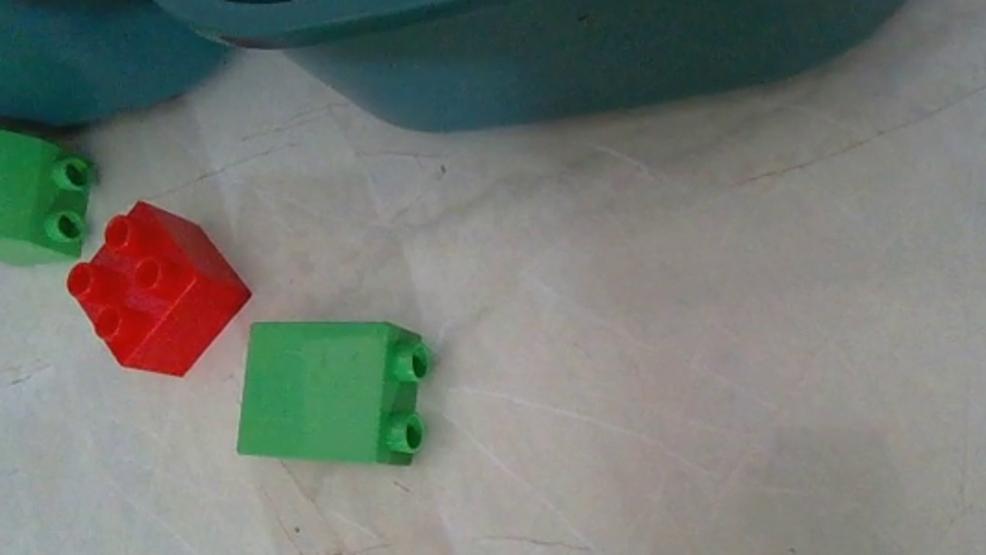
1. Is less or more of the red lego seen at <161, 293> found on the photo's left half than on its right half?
More
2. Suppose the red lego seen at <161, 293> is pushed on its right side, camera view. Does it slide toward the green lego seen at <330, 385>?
No
